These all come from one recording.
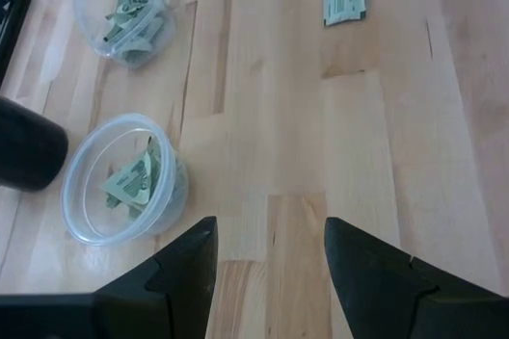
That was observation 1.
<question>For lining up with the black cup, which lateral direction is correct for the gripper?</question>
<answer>left</answer>
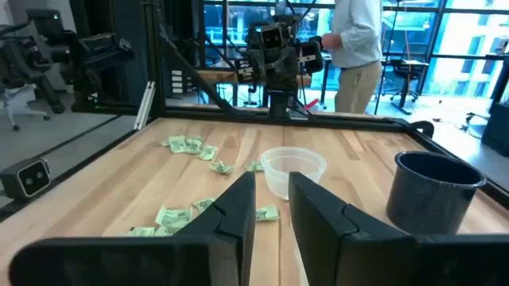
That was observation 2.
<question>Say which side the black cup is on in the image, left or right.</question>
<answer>right</answer>
